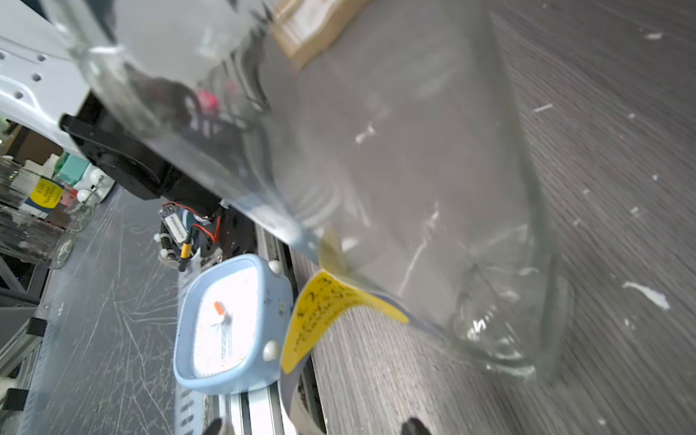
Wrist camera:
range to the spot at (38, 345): 0.547 meters
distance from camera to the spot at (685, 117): 0.177 meters
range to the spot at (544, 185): 0.199 meters
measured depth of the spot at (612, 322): 0.158 meters
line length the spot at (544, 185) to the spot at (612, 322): 0.072 meters
